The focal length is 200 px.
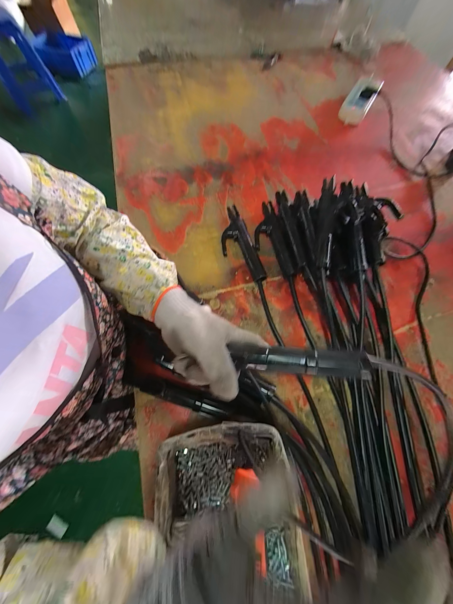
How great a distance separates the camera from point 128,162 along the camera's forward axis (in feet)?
1.800

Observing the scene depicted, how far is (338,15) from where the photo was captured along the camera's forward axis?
840mm

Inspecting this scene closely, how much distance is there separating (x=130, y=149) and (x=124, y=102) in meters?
0.217

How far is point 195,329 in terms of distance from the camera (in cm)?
22.9

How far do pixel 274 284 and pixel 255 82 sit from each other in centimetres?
78.6

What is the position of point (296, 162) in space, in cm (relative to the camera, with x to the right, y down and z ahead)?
(20.8, -41.5, 59.9)

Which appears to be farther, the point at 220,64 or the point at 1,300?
the point at 220,64

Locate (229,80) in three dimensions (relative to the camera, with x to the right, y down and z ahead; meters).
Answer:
(0.009, -0.762, 0.692)

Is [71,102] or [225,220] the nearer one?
[225,220]

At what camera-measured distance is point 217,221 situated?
0.468 metres

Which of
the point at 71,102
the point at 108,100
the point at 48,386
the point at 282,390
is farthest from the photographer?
the point at 71,102

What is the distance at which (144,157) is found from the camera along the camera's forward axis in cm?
55.9

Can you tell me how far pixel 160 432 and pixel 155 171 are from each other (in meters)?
0.609

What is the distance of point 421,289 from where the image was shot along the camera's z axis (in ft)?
1.415

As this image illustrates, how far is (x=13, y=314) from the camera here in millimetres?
155

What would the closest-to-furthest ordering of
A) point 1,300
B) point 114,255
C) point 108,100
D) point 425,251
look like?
point 1,300
point 114,255
point 425,251
point 108,100

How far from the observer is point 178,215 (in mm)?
479

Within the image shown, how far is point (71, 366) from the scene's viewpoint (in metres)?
0.195

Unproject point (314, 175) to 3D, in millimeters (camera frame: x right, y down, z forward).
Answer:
(270, -388, 618)

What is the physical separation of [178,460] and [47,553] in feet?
0.487

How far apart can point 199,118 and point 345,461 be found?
871mm

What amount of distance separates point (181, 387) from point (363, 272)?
0.388 metres

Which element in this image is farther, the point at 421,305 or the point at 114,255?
the point at 421,305
